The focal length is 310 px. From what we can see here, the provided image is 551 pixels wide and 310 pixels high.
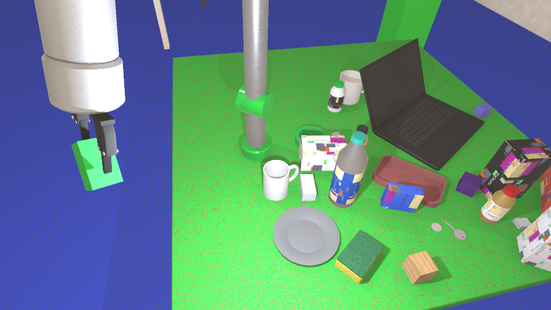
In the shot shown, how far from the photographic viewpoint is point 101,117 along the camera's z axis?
0.356 m

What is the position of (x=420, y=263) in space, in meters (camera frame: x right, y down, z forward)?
(0.305, 0.228, 0.658)

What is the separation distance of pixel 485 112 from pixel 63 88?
1.216 metres

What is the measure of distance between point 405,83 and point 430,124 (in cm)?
16.7

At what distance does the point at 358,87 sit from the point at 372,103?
119 mm

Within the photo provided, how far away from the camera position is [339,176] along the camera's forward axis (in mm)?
739

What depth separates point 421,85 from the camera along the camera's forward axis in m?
1.151

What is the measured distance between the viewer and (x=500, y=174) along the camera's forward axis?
31.23 inches

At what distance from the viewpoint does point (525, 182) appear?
79.6cm

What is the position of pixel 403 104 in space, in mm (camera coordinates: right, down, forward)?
(449, -177, 1094)

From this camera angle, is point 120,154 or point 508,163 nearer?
point 508,163

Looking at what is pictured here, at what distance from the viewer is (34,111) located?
206.1cm

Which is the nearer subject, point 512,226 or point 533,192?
point 512,226

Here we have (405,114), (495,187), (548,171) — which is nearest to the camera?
(495,187)

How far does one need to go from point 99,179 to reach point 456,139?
99.9cm

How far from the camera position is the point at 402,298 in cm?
65.1

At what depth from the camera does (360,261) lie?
0.668 metres

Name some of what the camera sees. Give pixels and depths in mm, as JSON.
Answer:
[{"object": "block", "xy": [521, 222], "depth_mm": 776}, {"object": "box", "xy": [515, 166], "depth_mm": 749}, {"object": "sponge", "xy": [359, 256], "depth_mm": 677}]
